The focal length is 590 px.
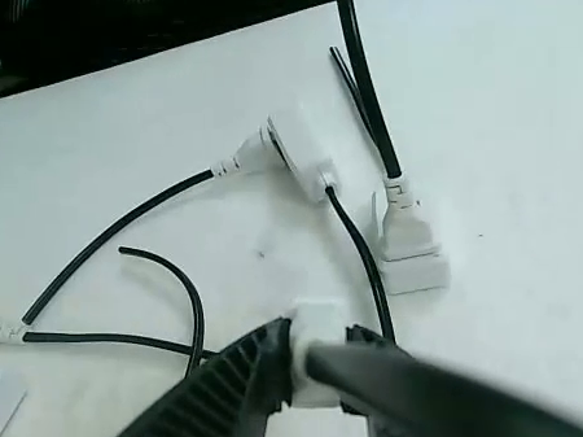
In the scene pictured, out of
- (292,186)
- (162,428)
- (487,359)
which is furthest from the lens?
(292,186)

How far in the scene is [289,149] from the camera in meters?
0.288

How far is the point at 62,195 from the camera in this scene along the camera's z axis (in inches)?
14.60

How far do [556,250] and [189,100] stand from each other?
0.243 m

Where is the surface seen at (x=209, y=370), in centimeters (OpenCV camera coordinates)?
(-1.5, 2.8, 10.8)

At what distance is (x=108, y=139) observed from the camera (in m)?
0.388

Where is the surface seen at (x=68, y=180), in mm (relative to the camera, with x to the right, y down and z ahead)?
(-139, -23, 378)

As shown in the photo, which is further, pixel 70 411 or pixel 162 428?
pixel 70 411

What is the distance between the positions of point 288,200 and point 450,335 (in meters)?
0.113

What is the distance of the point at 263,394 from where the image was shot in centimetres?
11.4

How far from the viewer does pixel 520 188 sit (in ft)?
0.882

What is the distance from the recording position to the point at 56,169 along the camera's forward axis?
0.388 meters

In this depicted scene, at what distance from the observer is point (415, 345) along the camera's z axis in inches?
9.41

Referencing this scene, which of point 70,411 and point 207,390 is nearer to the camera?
point 207,390

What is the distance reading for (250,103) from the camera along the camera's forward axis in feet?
1.198

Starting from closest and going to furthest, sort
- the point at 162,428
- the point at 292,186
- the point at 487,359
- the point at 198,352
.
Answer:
the point at 162,428 → the point at 487,359 → the point at 198,352 → the point at 292,186

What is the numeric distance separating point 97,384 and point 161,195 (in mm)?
107

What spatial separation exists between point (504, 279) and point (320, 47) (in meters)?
0.200

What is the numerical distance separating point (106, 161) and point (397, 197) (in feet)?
0.730

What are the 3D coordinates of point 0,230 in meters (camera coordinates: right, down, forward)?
(-0.177, 0.007, 0.370)

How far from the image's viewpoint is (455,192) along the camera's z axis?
10.96 inches

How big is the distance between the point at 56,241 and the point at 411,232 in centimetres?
21.8
